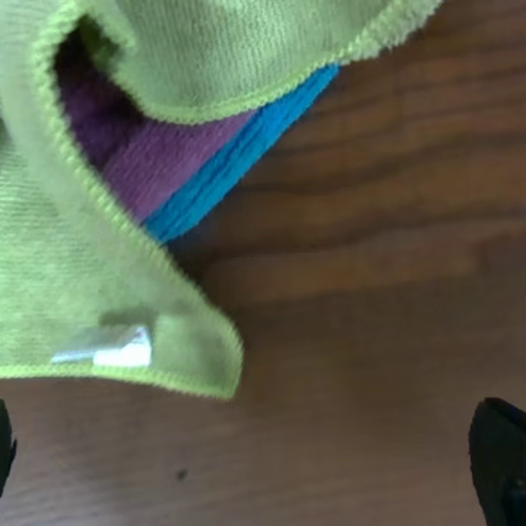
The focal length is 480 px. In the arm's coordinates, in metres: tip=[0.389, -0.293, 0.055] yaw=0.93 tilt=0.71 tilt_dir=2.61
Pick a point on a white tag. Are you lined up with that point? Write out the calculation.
White tag: pixel (105, 348)
Going straight down, the gripper lands at: (253, 418)
Gap right in the image ≈ -0.049 m
Gap up in the image ≈ 0.022 m
Image right, in the arm's axes = (cos(yaw), sin(yaw)) = (cos(0.93), sin(0.93)) = (0.598, 0.802)
Image up, in the arm's axes = (-sin(yaw), cos(yaw)) = (-0.802, 0.598)
Move = gap right × image right + gap up × image up = -0.049 × (0.598, 0.802) + 0.022 × (-0.802, 0.598) = (-0.047, -0.026) m
Target = tip + move = (0.389, -0.293) + (-0.047, -0.026) = (0.342, -0.319) m
Length of the move = √((-0.047)² + (-0.026)²) = 0.054 m
Lined up (within 0.02 m)? 0.054 ≥ 0.02, so no
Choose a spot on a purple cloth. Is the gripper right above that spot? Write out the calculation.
Purple cloth: pixel (154, 139)
Going straight down, the gripper lands at: (253, 418)
Gap right in the image ≈ -0.028 m
Gap up in the image ≈ 0.083 m
Image right, in the arm's axes = (cos(yaw), sin(yaw)) = (cos(0.93), sin(0.93)) = (0.598, 0.802)
Image up, in the arm's axes = (-sin(yaw), cos(yaw)) = (-0.802, 0.598)
Move = gap right × image right + gap up × image up = -0.028 × (0.598, 0.802) + 0.083 × (-0.802, 0.598) = (-0.083, 0.027) m
Target = tip + move = (0.389, -0.293) + (-0.083, 0.027) = (0.306, -0.266) m
Length of the move = √((-0.083)² + 0.027²) = 0.087 m
Lined up (within 0.02 m)? 0.087 ≥ 0.02, so no
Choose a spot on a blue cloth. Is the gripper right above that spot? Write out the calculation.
Blue cloth: pixel (246, 161)
Going straight down, the gripper lands at: (253, 418)
Gap right in the image ≈ -0.002 m
Gap up in the image ≈ 0.087 m
Image right, in the arm's axes = (cos(yaw), sin(yaw)) = (cos(0.93), sin(0.93)) = (0.598, 0.802)
Image up, in the arm's axes = (-sin(yaw), cos(yaw)) = (-0.802, 0.598)
Move = gap right × image right + gap up × image up = -0.002 × (0.598, 0.802) + 0.087 × (-0.802, 0.598) = (-0.071, 0.050) m
Target = tip + move = (0.389, -0.293) + (-0.071, 0.050) = (0.318, -0.243) m
Length of the move = √((-0.071)² + 0.050²) = 0.087 m
Lined up (within 0.02 m)? 0.087 ≥ 0.02, so no
